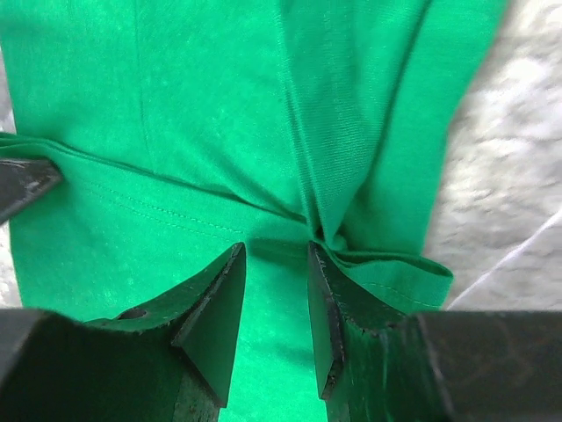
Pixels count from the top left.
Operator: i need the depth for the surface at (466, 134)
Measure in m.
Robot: I'd estimate 0.120 metres.
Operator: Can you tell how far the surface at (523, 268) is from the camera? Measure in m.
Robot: The depth is 0.127 metres.
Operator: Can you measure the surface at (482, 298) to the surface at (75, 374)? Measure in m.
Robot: Just about 0.142 metres.
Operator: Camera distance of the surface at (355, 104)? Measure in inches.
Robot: Its depth is about 4.9 inches.
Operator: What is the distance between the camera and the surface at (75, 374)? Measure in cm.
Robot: Looks like 4.0 centimetres.
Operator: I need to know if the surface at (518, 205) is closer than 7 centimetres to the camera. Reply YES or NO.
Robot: NO.
